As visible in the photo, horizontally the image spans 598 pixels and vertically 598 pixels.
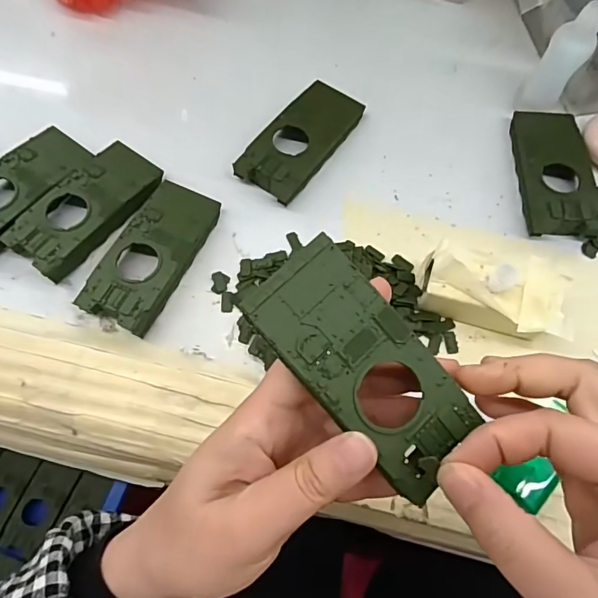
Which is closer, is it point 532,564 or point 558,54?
point 532,564

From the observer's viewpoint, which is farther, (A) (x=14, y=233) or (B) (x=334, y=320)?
(A) (x=14, y=233)

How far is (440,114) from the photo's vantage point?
0.370 meters

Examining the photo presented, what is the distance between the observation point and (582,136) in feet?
1.144

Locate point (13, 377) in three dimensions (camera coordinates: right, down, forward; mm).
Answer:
(-170, 47, 281)

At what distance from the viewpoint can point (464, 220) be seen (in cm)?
33.4

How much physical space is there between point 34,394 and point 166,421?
8.1 centimetres

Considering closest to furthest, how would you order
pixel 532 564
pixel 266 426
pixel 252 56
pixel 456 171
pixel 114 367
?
pixel 532 564 → pixel 266 426 → pixel 114 367 → pixel 456 171 → pixel 252 56

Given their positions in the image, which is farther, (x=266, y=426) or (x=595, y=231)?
(x=595, y=231)

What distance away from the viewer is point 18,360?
0.285 meters

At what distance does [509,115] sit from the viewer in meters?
0.367

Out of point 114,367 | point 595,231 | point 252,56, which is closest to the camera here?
point 114,367

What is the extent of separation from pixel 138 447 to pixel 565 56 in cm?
38.4

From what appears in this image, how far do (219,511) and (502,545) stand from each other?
0.321 ft

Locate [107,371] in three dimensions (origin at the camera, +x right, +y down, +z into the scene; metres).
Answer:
(-0.116, 0.044, 0.285)

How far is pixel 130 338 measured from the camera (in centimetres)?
29.8

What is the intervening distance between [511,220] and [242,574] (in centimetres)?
28.2

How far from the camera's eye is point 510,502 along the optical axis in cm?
15.8

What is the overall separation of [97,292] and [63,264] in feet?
0.114

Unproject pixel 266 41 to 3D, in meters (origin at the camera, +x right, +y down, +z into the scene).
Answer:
(-0.030, -0.240, 0.440)

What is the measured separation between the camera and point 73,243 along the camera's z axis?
30.3 cm

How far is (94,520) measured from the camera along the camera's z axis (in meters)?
0.240

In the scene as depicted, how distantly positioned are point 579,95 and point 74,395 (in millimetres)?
412
